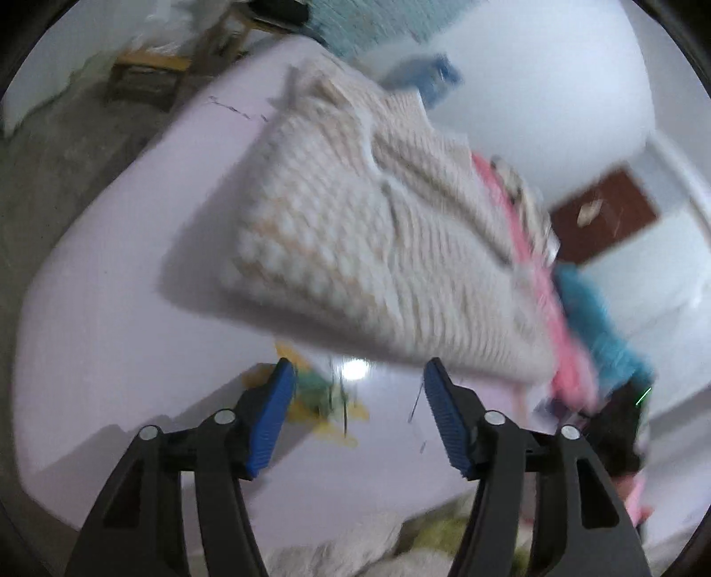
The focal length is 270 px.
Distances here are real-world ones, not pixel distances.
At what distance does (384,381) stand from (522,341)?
0.211m

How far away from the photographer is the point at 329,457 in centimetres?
11.2

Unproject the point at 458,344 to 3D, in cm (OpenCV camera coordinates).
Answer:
(7.0, 3.2, 17.4)

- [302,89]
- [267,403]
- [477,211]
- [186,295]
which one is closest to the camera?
[267,403]

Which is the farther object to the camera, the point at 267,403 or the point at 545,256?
the point at 545,256

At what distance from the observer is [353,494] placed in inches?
4.28

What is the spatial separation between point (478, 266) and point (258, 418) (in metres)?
0.226

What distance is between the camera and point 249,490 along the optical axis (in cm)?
8.4

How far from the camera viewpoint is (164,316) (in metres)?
0.094

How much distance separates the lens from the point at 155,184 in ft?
0.367

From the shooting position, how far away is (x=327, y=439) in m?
0.116

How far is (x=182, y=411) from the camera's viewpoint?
8.5 cm

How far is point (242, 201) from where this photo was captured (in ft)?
0.457

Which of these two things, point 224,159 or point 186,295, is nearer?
point 186,295

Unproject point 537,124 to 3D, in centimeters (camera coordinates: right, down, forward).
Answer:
(143.5, -136.1, 146.6)

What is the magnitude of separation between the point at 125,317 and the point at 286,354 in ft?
0.252

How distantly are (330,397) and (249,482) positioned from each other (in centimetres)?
5.7

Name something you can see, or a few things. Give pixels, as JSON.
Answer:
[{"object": "dark red door", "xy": [600, 218]}, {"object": "pink blanket", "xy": [533, 266]}, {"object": "sweater", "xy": [356, 231]}]
